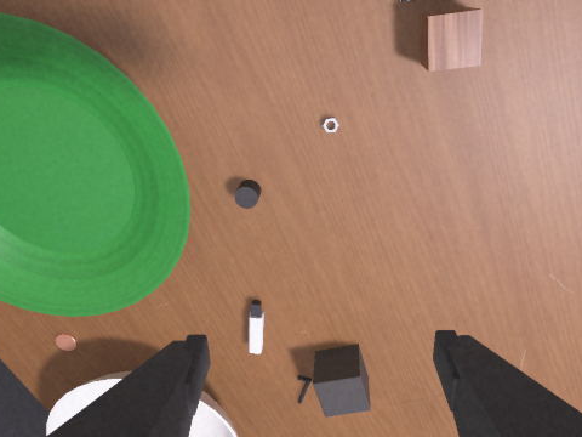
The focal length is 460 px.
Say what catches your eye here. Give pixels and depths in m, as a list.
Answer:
- cap (247,193): 0.331 m
- nut (330,119): 0.311 m
- plate (46,169): 0.351 m
- plug (256,327): 0.388 m
- block (341,380): 0.370 m
- hex key (304,387): 0.427 m

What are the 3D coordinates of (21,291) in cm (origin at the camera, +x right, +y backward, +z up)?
(-22.0, -38.5, -6.0)

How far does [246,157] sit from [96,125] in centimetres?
10.8

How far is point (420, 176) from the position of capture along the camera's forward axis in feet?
1.075

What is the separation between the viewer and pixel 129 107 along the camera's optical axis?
0.309 m

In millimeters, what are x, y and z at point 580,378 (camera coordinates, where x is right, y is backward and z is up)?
(259, -396, -143)

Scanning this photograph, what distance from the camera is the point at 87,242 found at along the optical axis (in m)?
0.377

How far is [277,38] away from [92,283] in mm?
244

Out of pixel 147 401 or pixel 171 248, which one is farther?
pixel 171 248

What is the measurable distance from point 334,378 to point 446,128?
0.709 feet

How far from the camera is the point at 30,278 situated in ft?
1.266

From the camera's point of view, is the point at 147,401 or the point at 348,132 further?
the point at 348,132

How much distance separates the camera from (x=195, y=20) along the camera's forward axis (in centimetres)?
29.6

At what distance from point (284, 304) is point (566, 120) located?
0.833 feet

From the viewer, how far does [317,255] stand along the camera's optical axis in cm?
36.6

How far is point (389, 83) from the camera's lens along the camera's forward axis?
301 mm

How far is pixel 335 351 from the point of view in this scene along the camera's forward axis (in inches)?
15.81
